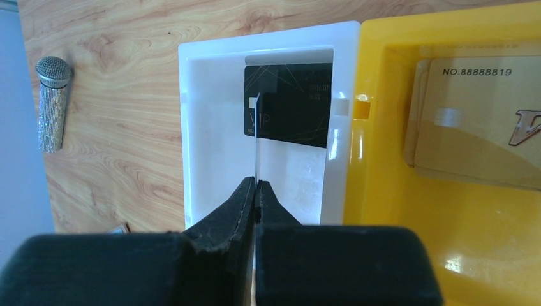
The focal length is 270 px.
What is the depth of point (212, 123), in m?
0.199
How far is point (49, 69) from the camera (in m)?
0.469
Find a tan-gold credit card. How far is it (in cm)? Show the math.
Location: (480, 127)
Opposite edges: (477, 57), (477, 179)
Apparent size = 179 - 57 = 122 px
Actual size ≈ 5.5 cm
Distance from the camera = focal length · actual size / apparent size = 270 · 5.5 / 122 = 12.2 cm
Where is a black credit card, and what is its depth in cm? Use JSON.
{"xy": [291, 86], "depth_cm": 18.6}
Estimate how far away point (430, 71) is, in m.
0.131
